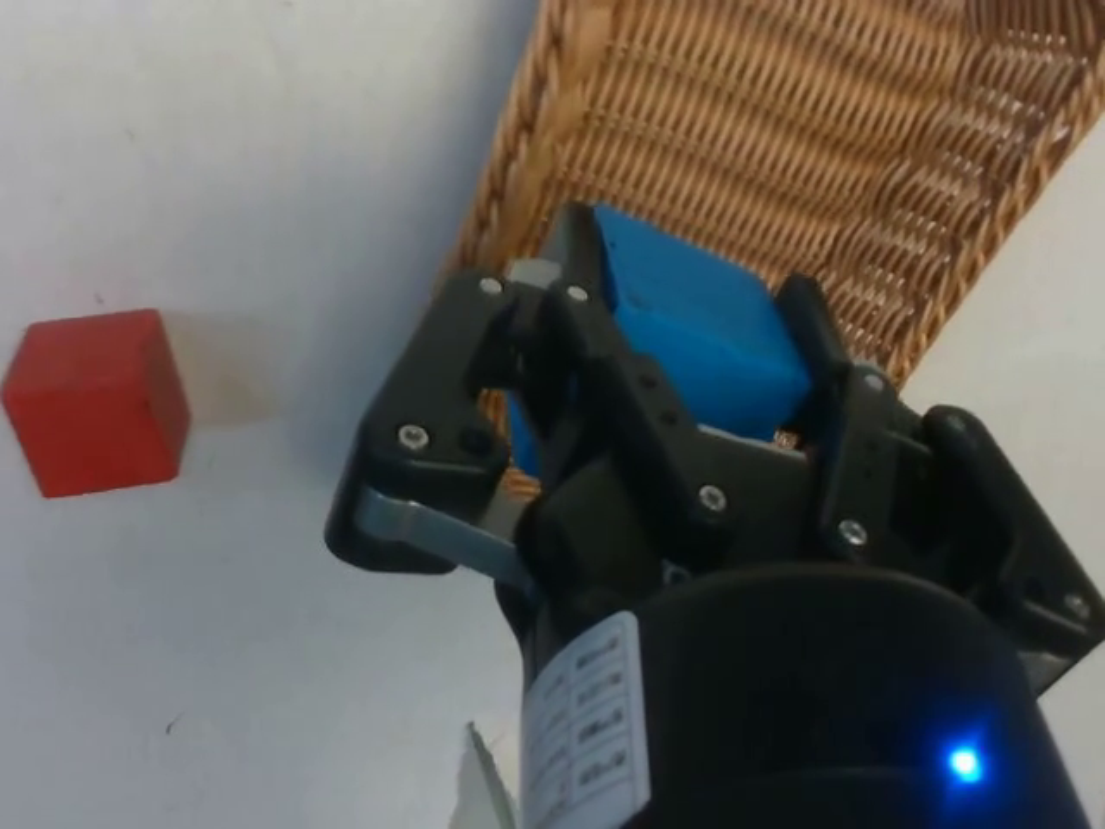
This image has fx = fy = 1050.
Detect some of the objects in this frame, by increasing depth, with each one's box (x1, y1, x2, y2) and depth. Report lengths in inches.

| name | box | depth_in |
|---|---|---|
| red cube | [0, 309, 190, 497] | 14.9 |
| brown wicker basket | [449, 0, 1105, 382] | 16.3 |

